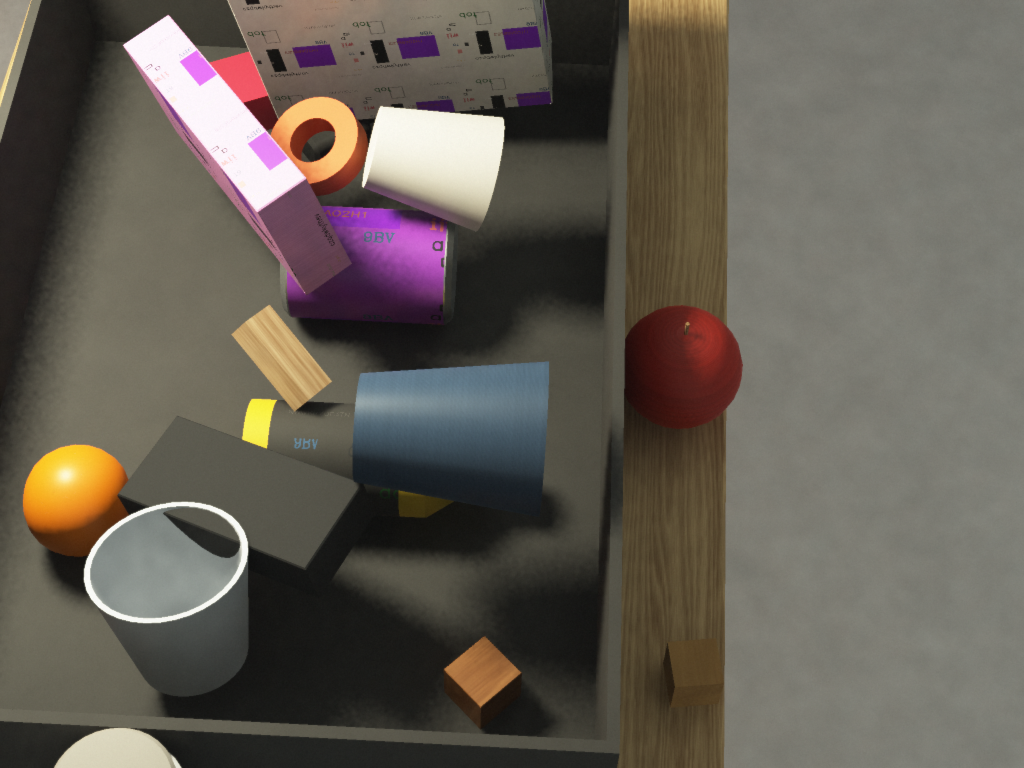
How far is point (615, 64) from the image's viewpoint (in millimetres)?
1172

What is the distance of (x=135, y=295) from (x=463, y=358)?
22.7 centimetres

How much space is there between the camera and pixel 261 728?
33.90 inches

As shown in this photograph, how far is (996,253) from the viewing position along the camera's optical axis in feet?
6.980

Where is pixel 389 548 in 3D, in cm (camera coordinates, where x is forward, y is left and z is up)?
(105.3, 7.5, -10.1)

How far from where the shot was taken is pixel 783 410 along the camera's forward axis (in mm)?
1989

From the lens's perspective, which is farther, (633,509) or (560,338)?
(560,338)

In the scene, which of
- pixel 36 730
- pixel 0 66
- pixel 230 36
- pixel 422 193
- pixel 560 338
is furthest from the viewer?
pixel 0 66

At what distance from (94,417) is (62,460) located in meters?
0.098

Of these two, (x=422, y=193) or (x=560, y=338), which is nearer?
(x=422, y=193)

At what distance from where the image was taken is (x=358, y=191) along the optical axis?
47.81 inches

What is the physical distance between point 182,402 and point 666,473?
1.033 feet

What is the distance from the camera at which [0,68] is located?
2.272 metres

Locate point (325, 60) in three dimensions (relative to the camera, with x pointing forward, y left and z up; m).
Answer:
(1.150, 0.125, 0.216)

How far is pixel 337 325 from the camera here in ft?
3.766

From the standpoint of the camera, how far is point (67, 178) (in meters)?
1.216

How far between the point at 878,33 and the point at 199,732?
1745 millimetres
